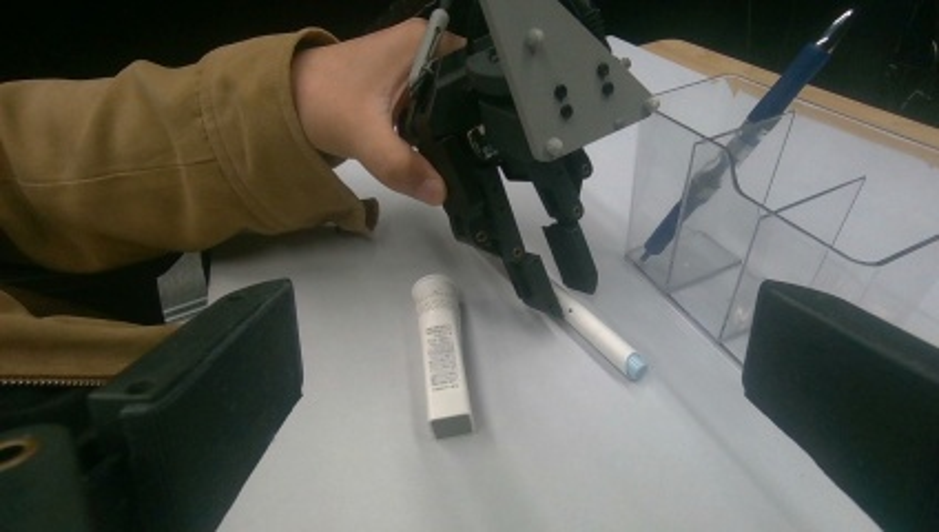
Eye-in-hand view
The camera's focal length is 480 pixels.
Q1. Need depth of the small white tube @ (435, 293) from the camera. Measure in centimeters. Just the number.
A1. 26.3

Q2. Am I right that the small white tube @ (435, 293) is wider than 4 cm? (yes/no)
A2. No.

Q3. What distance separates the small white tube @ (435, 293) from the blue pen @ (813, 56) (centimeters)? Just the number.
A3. 20.7

